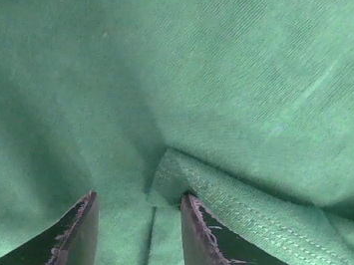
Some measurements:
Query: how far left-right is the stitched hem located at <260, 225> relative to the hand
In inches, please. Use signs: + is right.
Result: 1.8
